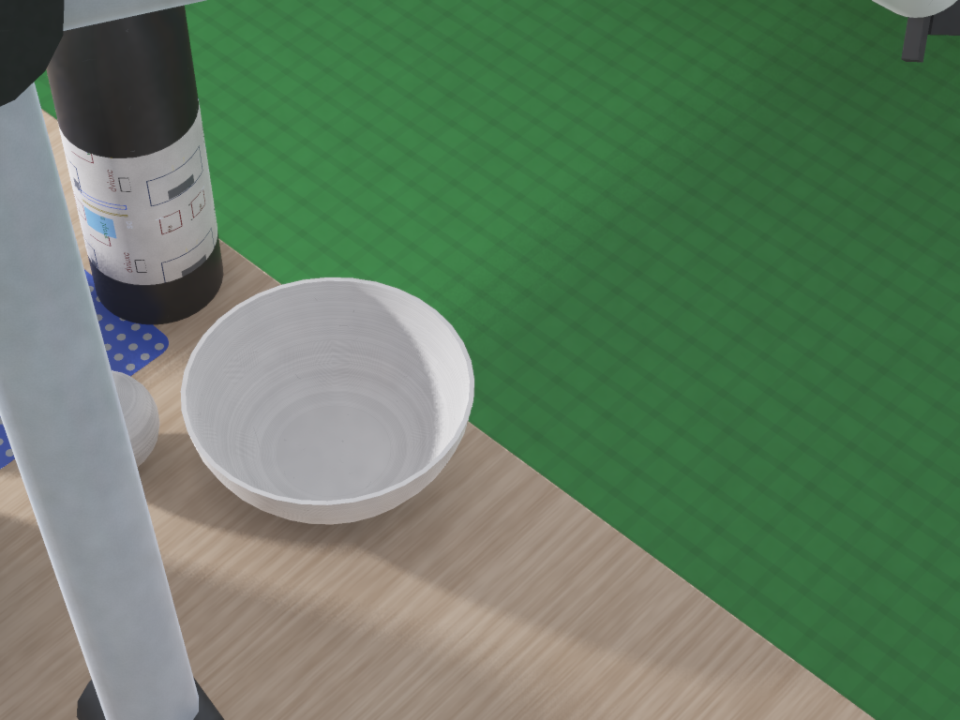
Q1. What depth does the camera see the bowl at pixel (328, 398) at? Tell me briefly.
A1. Depth: 1.27 m.

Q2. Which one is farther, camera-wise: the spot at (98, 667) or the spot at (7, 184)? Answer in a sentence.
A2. My answer is the spot at (98, 667).

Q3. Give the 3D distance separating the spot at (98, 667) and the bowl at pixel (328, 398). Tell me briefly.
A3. Estimated: 0.41 m.

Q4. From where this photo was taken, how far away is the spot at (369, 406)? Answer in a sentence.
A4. It's 1.27 m away.

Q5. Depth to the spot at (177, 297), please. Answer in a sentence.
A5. It's roughly 1.30 m from the lens.

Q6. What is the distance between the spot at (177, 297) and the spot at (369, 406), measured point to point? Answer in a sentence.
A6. It's about 0.15 m.

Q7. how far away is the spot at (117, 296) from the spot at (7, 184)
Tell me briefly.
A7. roughly 0.66 m

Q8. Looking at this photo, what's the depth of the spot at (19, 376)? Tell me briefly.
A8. 0.72 m from the camera.

